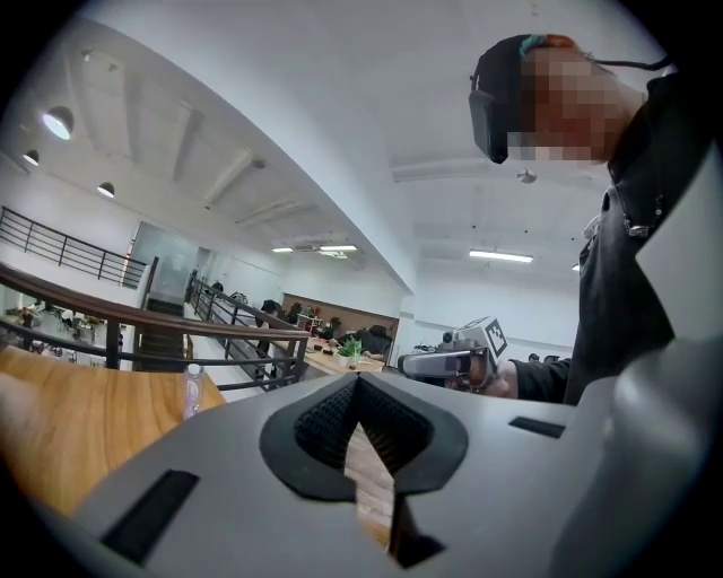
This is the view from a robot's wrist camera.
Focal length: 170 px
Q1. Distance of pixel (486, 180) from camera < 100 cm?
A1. no

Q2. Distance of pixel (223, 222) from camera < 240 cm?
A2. no

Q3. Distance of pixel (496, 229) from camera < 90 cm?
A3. no

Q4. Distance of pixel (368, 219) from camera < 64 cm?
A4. no

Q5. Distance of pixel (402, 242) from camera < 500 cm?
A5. yes

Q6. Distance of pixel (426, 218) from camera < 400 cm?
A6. yes

